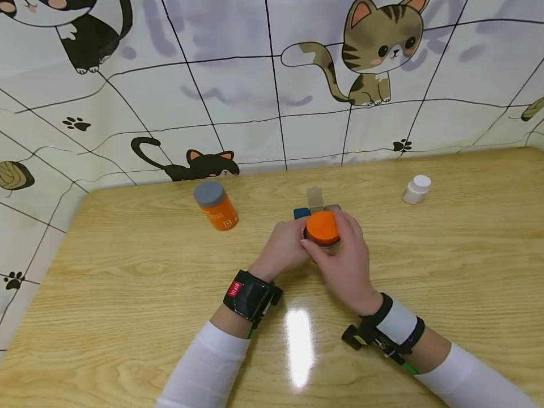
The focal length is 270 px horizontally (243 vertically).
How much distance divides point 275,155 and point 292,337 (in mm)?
1880

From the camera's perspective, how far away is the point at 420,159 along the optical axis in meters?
0.57

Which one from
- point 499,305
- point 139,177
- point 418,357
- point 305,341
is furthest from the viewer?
point 305,341

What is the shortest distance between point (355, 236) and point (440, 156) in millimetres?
354

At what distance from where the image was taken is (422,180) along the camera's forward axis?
463 millimetres

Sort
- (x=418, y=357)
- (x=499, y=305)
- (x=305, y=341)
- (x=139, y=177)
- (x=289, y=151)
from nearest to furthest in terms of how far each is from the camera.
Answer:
(x=418, y=357)
(x=499, y=305)
(x=289, y=151)
(x=139, y=177)
(x=305, y=341)

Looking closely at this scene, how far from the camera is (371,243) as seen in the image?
18.42 inches

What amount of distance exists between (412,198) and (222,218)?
345 mm

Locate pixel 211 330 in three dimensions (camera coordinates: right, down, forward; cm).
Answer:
(-7.5, 17.4, 33.4)

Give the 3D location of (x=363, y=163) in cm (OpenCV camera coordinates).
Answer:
(19.8, -9.8, 58.6)

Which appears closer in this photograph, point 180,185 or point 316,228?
point 316,228

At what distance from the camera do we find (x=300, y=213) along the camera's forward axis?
0.50 metres

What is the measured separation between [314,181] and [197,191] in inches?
9.74

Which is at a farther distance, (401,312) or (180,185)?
(180,185)

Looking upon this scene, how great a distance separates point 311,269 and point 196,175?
344 mm

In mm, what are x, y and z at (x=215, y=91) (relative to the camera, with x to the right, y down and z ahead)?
(-86, -192, 414)

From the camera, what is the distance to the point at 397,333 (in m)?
0.30

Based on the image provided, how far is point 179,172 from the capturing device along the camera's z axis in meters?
0.59

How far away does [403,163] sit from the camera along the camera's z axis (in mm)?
573

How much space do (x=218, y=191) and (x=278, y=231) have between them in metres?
0.13

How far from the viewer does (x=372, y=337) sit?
32.3 cm

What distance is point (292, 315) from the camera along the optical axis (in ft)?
6.98

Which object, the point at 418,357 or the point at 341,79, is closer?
the point at 418,357
